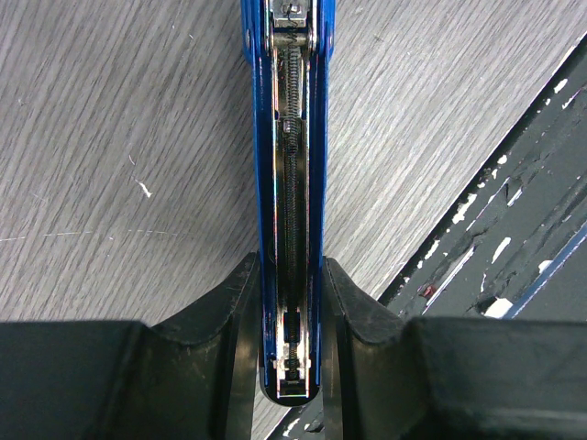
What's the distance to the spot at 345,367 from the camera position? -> Close to 6.8 centimetres.
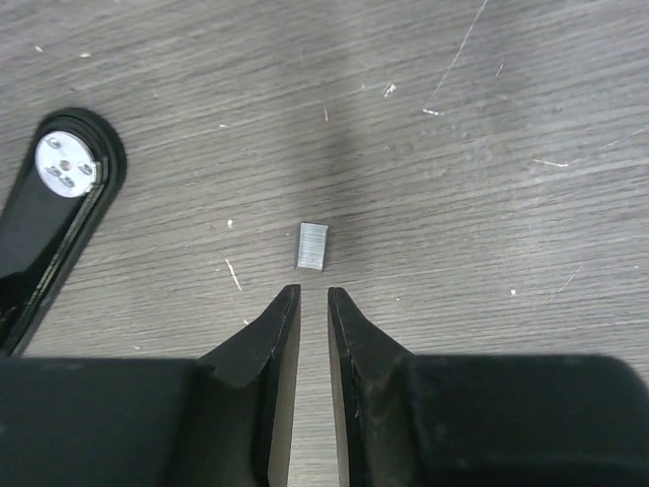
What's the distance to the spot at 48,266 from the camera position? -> Close to 19.2 centimetres.
